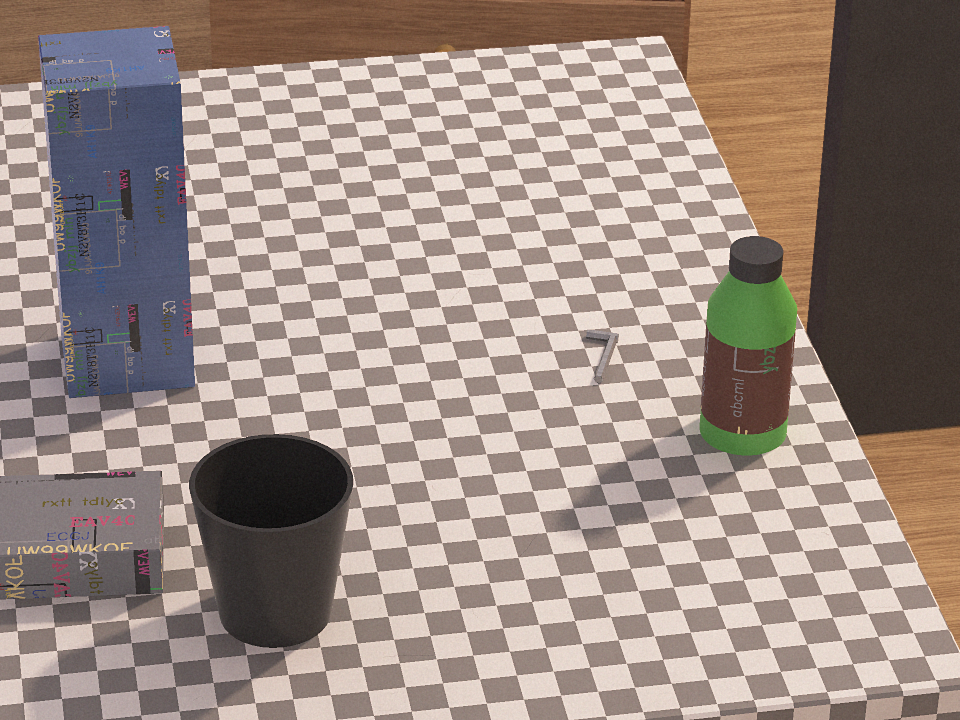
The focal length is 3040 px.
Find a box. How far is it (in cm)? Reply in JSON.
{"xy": [118, 209], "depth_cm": 172.8}
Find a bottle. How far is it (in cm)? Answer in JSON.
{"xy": [749, 352], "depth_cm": 171.6}
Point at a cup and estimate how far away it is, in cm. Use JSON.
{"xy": [272, 565], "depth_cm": 156.5}
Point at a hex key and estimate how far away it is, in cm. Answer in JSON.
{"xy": [607, 351], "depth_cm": 183.4}
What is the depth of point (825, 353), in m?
3.289
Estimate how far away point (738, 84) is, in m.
4.024
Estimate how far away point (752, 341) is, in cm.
171.2
